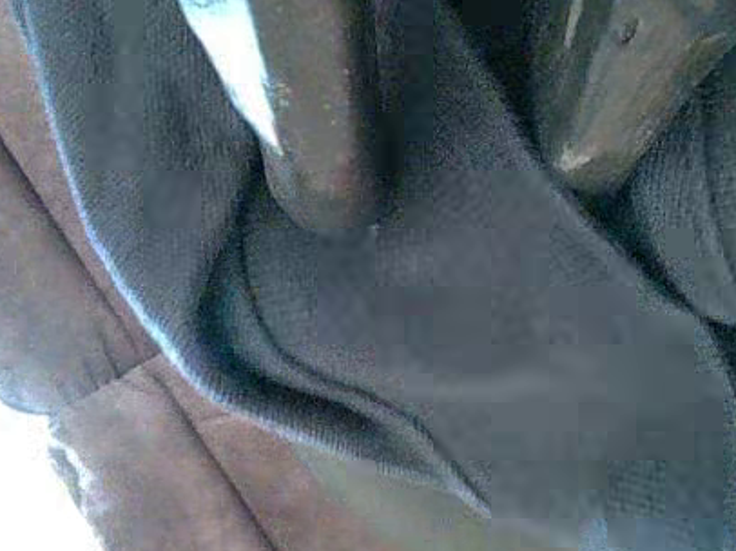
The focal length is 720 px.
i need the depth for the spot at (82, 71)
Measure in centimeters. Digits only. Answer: 9.8
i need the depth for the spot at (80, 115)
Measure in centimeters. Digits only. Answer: 9.8
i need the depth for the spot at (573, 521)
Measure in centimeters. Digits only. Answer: 11.4
